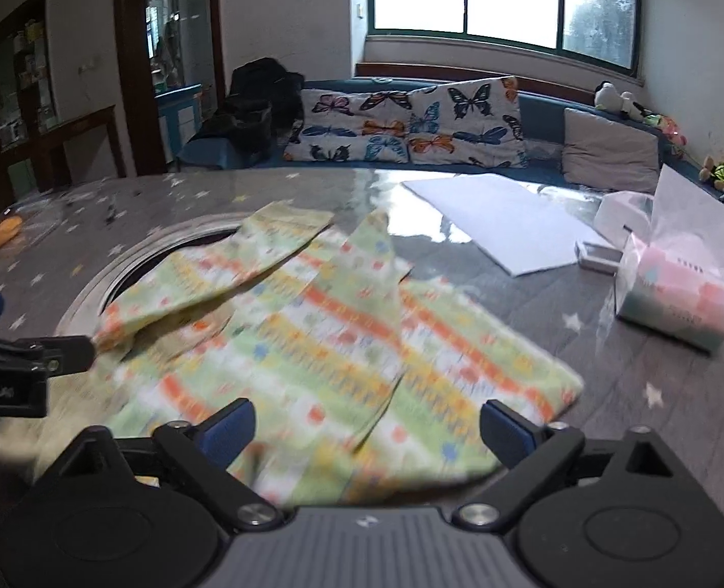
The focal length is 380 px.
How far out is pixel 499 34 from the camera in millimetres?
2187

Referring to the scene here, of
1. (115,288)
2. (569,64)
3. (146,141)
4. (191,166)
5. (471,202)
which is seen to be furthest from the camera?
(146,141)

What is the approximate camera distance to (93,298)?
35.3 centimetres

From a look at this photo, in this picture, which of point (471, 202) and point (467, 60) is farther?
point (467, 60)

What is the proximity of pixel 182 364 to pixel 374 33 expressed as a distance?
9.252ft

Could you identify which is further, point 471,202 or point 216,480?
point 471,202

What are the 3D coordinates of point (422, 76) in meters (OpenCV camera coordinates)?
(0.364, -1.351, 2.050)

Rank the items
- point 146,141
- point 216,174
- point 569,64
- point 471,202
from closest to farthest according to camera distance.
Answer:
point 471,202 → point 216,174 → point 569,64 → point 146,141

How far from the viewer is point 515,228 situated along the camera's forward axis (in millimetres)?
457

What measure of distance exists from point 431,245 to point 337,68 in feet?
6.361

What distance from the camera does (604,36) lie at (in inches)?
77.20

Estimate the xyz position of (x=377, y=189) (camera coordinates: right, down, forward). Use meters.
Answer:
(0.023, -0.159, 0.561)

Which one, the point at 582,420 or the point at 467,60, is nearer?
the point at 582,420

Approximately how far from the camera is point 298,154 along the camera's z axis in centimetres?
175.5

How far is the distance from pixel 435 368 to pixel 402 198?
335mm

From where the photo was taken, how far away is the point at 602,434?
0.214 metres

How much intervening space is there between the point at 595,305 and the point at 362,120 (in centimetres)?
170.4

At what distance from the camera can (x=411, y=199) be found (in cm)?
52.7

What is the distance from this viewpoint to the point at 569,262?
0.392 m

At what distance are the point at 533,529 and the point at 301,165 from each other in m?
1.808

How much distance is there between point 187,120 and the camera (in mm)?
3197

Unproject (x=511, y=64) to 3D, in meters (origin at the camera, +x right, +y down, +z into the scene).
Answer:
(1.040, -1.632, 2.168)

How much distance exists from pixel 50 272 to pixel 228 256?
306mm
